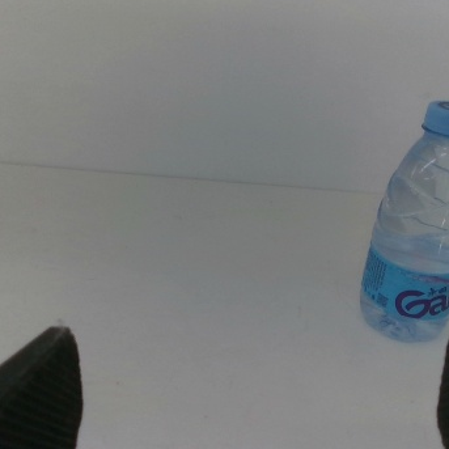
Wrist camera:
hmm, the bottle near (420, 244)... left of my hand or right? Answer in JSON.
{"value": "right"}
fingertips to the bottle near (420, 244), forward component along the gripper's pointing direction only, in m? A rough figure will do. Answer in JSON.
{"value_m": 0.25}
